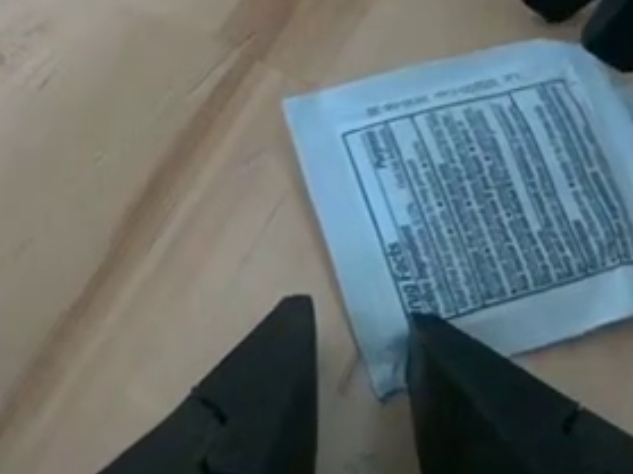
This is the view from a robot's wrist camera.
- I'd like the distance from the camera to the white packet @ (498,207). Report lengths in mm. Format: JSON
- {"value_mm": 119}
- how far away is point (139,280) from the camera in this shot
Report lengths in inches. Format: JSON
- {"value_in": 4.4}
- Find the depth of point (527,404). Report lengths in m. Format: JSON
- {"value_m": 0.077}
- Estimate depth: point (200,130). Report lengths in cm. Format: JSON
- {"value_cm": 12.5}
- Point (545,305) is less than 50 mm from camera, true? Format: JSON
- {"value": false}
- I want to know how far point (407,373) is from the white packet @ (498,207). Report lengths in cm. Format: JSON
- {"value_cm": 3.2}
